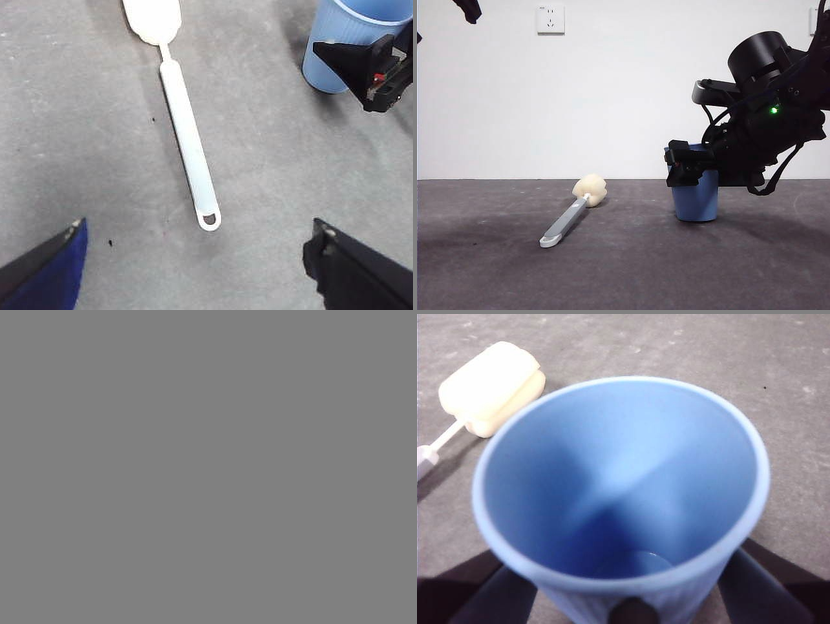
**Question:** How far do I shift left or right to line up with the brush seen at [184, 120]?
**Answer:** Something like 1.4 cm to the left.

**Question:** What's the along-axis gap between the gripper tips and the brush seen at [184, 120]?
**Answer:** Still 25.1 cm.

